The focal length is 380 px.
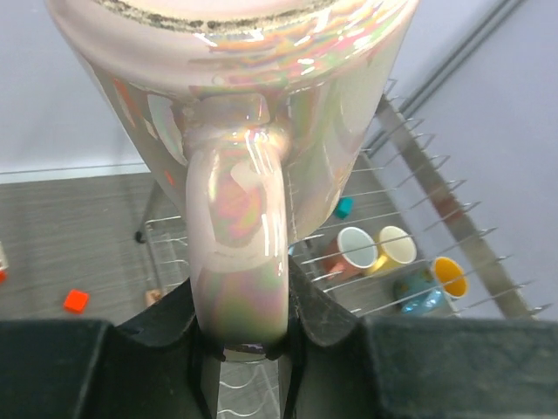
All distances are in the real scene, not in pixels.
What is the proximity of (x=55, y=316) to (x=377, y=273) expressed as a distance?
58.4cm

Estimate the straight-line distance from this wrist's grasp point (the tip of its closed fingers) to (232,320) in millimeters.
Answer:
70

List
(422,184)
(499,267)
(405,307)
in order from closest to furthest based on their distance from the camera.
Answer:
(499,267), (422,184), (405,307)

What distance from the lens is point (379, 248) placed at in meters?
0.731

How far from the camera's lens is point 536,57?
725mm

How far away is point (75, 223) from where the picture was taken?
59.9 cm

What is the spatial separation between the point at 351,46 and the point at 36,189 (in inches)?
26.60

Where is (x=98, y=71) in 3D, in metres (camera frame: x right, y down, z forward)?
(-0.035, -0.027, 0.071)

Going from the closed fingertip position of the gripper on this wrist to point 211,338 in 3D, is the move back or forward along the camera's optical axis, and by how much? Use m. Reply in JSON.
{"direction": "back", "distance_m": 0.065}

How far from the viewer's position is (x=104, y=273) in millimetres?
577

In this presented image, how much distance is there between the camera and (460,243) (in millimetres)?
422

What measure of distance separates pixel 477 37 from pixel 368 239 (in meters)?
0.470

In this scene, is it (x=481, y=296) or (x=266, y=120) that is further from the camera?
(x=481, y=296)

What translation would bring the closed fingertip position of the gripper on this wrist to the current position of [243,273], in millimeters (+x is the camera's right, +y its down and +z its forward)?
(5, -6, -76)

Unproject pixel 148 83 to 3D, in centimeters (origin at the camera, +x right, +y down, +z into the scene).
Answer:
(-2.4, -2.3, 6.7)

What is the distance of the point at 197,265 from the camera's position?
2.90 inches

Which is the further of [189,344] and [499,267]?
[499,267]

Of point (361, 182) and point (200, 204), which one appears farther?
point (361, 182)

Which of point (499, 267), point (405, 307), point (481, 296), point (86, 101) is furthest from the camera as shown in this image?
point (481, 296)

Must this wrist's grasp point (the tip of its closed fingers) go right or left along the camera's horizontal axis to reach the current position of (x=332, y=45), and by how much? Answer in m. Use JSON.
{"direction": "right", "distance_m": 0.022}

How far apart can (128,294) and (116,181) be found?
0.713 feet

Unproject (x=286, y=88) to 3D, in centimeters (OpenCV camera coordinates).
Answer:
(0.1, -2.1, 6.7)

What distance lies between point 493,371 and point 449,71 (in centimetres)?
93.6

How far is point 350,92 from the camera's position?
78 millimetres

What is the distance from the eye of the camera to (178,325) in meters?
0.076

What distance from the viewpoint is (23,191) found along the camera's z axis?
0.589 metres

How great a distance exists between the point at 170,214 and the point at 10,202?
25.6 centimetres
